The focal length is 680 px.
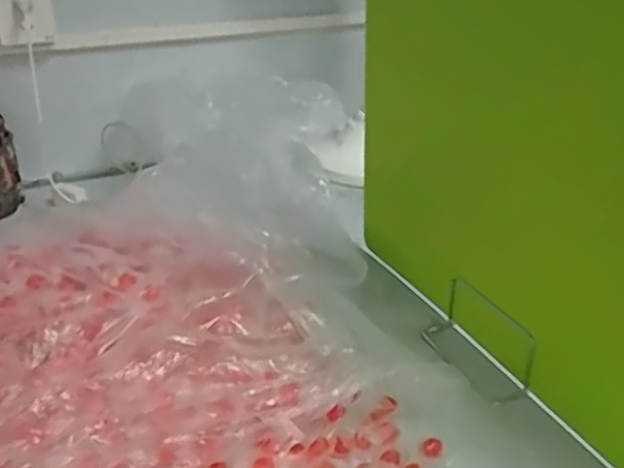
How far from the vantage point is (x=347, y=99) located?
1.362 meters

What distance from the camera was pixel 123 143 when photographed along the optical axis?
1.293 m

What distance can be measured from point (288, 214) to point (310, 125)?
0.166 meters

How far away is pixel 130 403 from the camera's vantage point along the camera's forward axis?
2.224ft

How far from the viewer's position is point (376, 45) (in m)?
0.856

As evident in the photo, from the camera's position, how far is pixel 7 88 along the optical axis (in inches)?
45.90

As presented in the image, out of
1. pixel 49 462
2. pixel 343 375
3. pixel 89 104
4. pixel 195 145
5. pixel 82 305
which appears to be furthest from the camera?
pixel 89 104

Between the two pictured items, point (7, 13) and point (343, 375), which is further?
point (7, 13)

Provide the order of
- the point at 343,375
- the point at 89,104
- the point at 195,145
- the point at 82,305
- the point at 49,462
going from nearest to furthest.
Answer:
the point at 49,462
the point at 343,375
the point at 82,305
the point at 195,145
the point at 89,104

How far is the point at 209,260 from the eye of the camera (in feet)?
2.840

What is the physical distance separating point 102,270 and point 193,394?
215mm

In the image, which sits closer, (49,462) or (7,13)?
(49,462)

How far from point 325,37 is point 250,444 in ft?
2.966

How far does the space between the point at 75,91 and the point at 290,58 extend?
15.64 inches

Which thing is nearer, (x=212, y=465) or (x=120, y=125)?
(x=212, y=465)

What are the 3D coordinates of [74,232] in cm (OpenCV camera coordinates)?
(-30.4, -0.2, 89.7)

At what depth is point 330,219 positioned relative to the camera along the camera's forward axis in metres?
1.162

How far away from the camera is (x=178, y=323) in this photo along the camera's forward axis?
75.5 centimetres

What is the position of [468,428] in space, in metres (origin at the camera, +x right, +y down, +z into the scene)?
(0.163, 0.202, 0.700)

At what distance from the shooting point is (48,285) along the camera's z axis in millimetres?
798

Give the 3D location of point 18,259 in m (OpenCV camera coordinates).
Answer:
(-0.338, 0.030, 0.808)

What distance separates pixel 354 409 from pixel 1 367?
363 mm

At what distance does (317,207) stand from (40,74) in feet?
1.695
